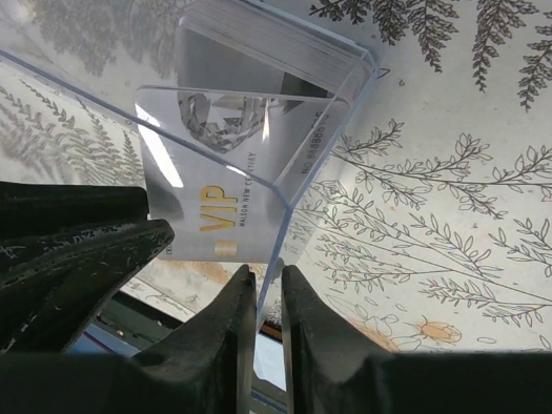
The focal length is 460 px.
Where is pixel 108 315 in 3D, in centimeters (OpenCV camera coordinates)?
(-18.7, 12.2, 50.3)

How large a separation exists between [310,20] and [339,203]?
0.077 meters

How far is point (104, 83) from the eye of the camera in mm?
205

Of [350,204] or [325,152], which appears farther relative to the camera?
[350,204]

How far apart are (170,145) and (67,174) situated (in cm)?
19.3

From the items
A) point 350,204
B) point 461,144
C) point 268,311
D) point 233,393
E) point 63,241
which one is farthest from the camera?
point 268,311

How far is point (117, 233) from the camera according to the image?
130 mm

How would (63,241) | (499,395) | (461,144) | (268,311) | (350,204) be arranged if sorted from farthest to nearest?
(268,311) → (350,204) → (461,144) → (63,241) → (499,395)

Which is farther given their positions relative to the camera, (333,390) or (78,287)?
(78,287)

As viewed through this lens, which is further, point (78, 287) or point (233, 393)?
point (78, 287)

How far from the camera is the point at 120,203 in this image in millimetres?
142

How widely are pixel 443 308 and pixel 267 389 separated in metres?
0.260

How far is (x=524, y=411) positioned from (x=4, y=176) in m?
0.404

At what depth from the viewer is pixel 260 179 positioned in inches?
5.49

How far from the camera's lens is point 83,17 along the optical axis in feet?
0.592

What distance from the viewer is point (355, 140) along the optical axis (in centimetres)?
16.0

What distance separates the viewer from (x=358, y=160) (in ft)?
0.543

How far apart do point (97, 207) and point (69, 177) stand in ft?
0.599

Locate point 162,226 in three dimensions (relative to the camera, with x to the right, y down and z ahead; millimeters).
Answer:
(-36, 6, 142)

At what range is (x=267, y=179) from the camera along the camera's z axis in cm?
14.0

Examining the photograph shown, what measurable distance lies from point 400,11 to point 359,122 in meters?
0.040

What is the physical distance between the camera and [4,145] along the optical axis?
12.39 inches

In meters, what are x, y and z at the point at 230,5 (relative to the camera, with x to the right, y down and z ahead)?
(-0.014, -0.062, 0.140)
